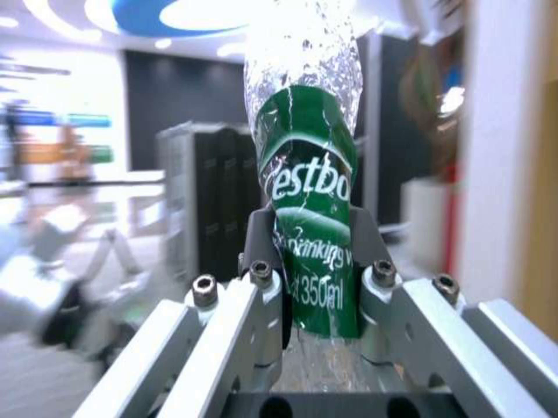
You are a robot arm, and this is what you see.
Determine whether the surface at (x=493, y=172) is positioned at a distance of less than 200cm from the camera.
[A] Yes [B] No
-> [A] Yes
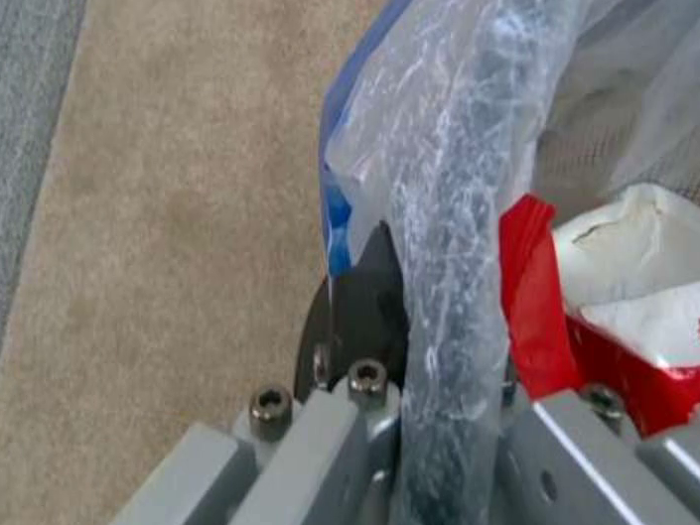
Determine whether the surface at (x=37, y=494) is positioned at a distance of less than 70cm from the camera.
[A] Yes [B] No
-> [A] Yes
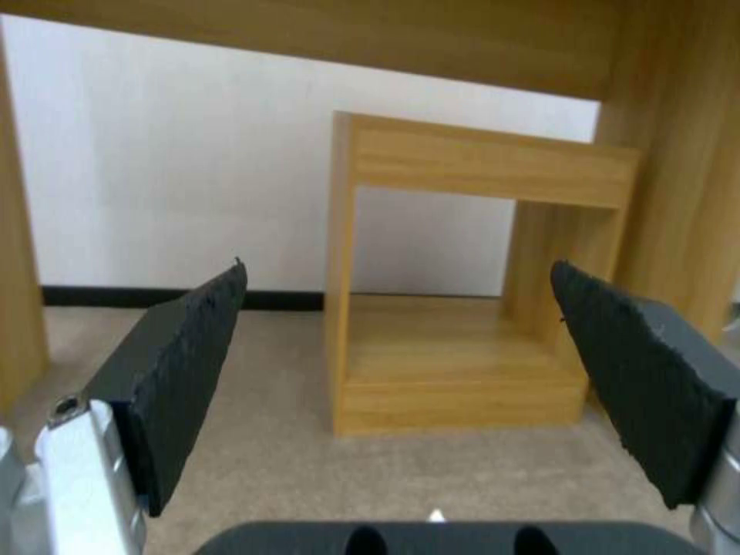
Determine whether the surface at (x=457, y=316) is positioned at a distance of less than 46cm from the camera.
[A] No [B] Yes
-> [A] No
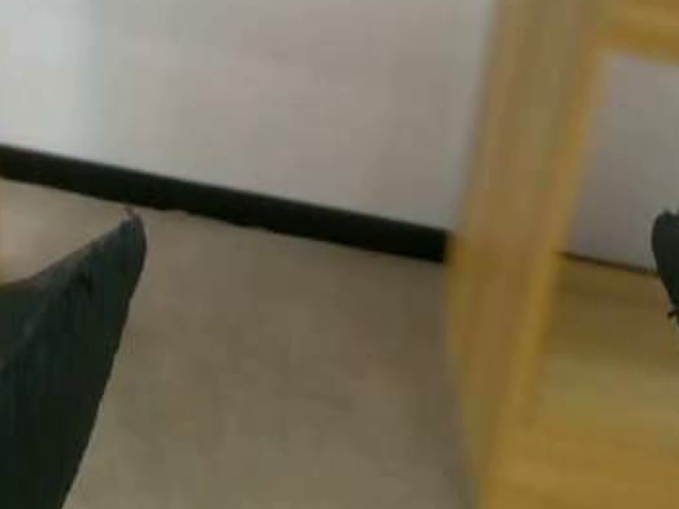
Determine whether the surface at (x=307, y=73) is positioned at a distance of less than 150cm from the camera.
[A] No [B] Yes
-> [B] Yes
